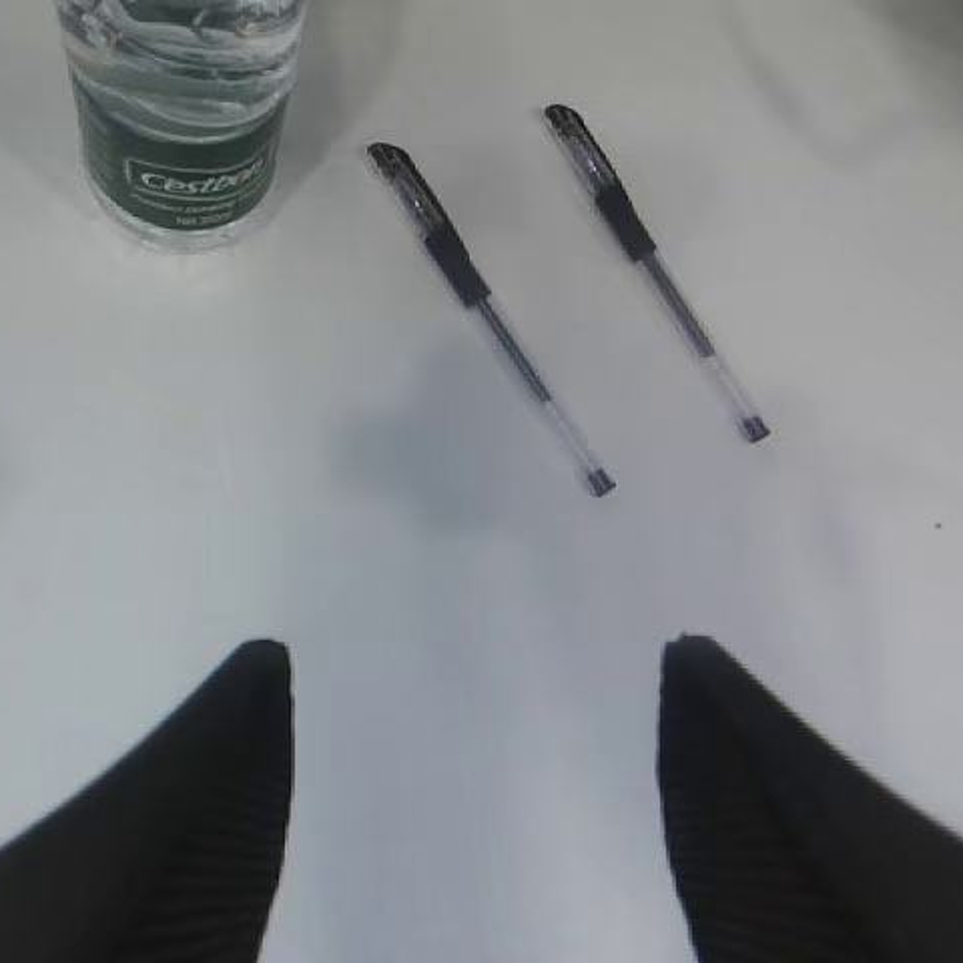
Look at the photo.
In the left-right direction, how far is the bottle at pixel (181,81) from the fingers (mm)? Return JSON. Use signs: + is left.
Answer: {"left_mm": 71}
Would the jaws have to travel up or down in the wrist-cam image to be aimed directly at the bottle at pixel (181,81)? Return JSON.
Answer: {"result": "up"}
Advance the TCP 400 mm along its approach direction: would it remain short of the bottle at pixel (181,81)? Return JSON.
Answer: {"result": false}
